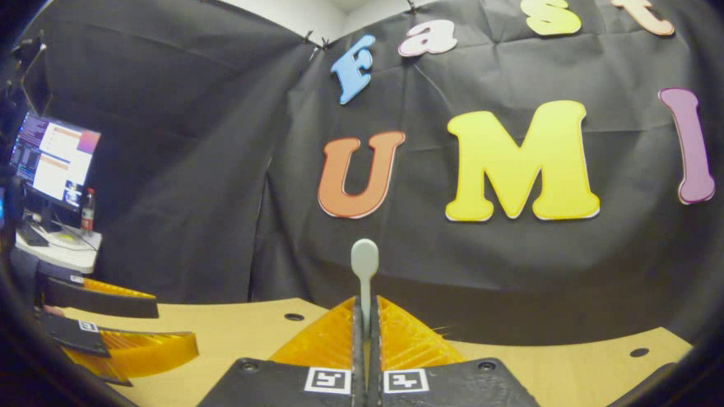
(1) I need to know which is nearer the camera, the surface at x=568, y=251 or the surface at x=515, y=204.
a) the surface at x=568, y=251
b) the surface at x=515, y=204
Solution: a
(2) I need to know: is the surface at x=303, y=4 nearer the camera than the surface at x=328, y=158 is?
a) Yes
b) No
Solution: b
(3) what is distance of the surface at x=549, y=203 to the camera
a) 43 cm
b) 90 cm
Solution: a
